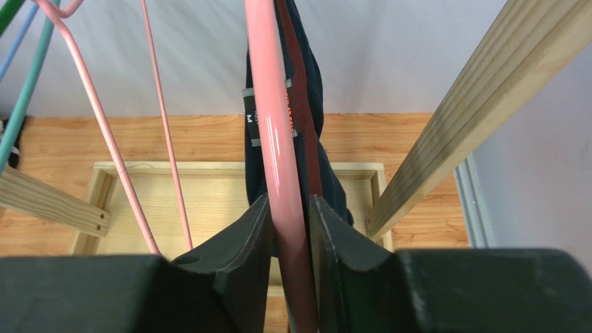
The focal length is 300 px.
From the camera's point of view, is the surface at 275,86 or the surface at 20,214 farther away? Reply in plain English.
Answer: The surface at 20,214.
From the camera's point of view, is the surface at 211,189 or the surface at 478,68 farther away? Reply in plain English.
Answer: The surface at 211,189.
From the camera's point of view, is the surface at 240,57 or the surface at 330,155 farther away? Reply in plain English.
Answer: The surface at 330,155.
